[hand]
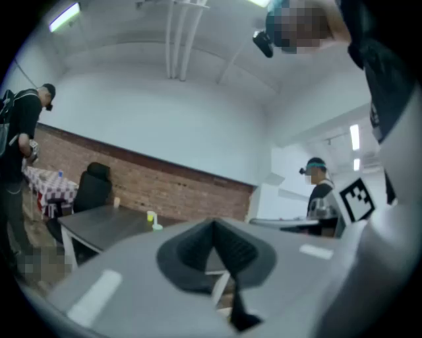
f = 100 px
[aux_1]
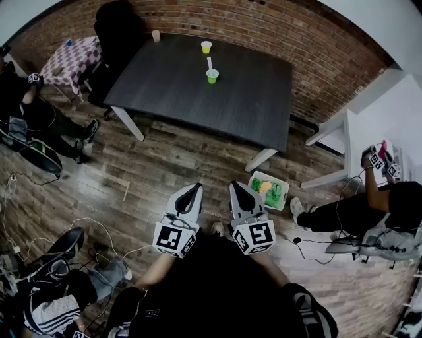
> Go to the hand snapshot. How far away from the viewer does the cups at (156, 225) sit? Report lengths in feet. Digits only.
2.1
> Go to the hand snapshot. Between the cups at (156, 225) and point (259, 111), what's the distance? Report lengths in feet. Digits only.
7.8
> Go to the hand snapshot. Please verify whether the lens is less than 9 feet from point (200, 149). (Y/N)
Y
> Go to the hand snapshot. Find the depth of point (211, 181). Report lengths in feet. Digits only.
4.3
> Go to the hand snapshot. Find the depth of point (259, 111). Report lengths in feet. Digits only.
5.7
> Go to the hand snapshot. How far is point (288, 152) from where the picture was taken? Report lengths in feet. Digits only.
5.9
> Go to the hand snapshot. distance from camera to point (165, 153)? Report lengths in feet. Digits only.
3.4
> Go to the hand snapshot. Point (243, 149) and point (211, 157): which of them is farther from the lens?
point (243, 149)
